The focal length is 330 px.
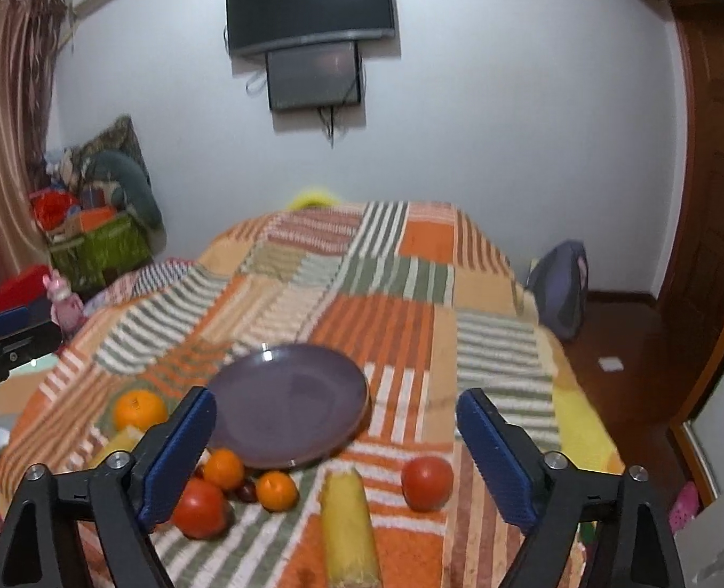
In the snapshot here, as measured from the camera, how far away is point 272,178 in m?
1.44

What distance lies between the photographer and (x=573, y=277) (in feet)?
4.13

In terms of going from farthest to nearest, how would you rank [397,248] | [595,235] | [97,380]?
[595,235]
[397,248]
[97,380]

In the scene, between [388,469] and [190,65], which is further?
[190,65]

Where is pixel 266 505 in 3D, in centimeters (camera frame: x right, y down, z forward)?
(-7.5, 17.3, 22.2)

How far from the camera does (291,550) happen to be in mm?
185

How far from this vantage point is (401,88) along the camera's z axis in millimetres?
1208

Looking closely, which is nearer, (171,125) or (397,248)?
(397,248)

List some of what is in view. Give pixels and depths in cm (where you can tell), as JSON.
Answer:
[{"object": "tomato", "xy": [200, 507], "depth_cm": 18.4}, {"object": "plate", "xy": [291, 411], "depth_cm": 33.4}, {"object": "wall-mounted television", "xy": [309, 6]}, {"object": "dark small fruit", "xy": [247, 491], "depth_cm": 23.2}]

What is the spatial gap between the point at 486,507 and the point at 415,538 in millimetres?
69

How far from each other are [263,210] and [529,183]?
128.1 cm

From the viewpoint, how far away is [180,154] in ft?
4.52

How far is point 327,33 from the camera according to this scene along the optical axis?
1040 millimetres

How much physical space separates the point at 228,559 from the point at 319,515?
8.5 centimetres

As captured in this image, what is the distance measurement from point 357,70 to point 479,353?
122.0 cm

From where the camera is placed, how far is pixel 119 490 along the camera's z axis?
0.05 metres

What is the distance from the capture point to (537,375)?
36.0 centimetres

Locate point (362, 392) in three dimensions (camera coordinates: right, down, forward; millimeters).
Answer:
(1, 104, 338)
